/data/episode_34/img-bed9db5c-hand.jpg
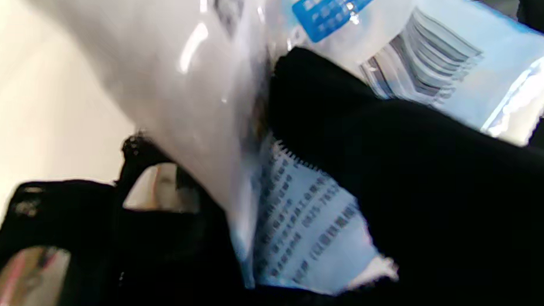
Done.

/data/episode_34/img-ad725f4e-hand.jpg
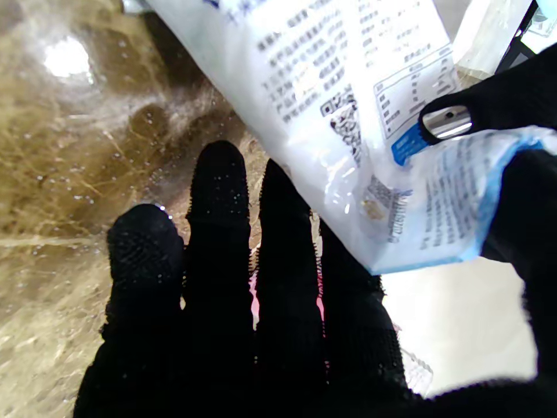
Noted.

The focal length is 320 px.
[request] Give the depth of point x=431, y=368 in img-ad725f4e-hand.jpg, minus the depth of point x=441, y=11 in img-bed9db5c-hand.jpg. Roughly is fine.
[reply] 0.49 m
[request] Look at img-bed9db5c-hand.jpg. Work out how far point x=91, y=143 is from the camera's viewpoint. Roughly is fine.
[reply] Approximately 0.55 m
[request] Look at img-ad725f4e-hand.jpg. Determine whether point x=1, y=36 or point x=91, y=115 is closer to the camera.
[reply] Point x=1, y=36
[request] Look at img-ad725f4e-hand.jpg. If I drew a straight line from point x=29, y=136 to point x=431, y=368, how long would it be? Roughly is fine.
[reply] Approximately 0.70 m
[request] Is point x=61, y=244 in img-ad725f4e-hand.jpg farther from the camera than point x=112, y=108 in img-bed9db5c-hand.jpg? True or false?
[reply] False
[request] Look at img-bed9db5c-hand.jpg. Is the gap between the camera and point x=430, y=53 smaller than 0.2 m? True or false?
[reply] True
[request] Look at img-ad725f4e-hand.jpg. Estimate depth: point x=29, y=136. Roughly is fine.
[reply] Approximately 0.08 m
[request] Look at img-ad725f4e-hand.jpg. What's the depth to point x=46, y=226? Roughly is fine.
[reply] Approximately 0.10 m
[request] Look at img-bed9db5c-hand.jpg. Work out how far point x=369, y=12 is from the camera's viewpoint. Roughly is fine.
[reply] Approximately 0.09 m
